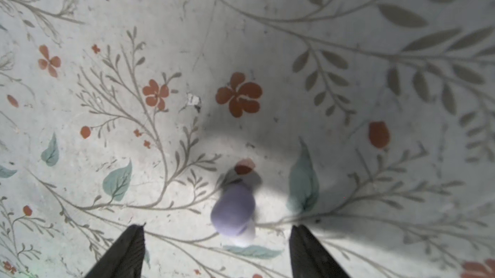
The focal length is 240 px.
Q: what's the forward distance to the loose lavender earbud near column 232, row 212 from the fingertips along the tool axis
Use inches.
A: 0.3in
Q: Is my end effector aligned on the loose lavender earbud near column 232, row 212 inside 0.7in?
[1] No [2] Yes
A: 2
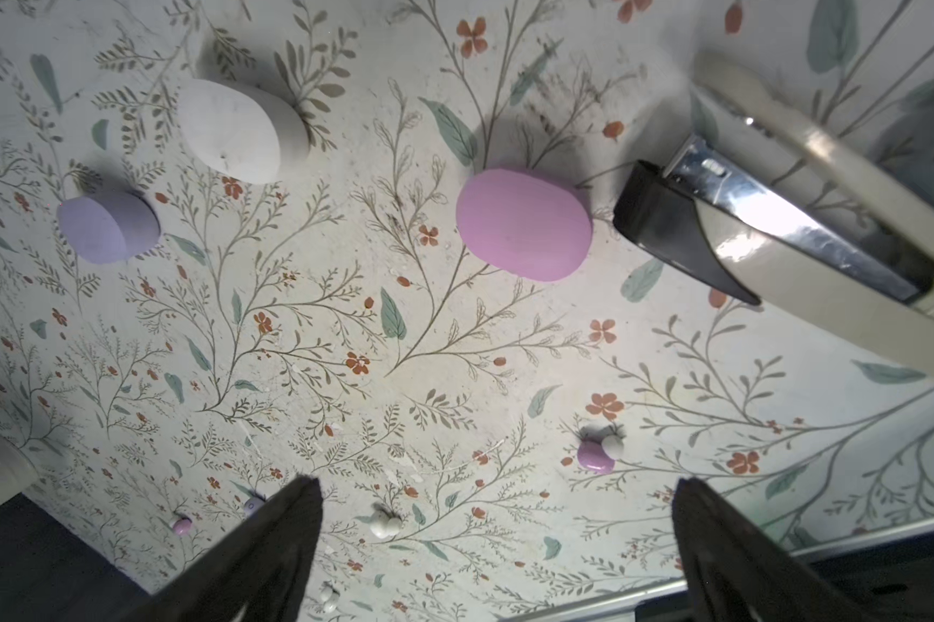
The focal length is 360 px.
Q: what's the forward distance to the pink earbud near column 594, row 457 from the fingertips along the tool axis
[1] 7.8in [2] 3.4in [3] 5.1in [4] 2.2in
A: 2
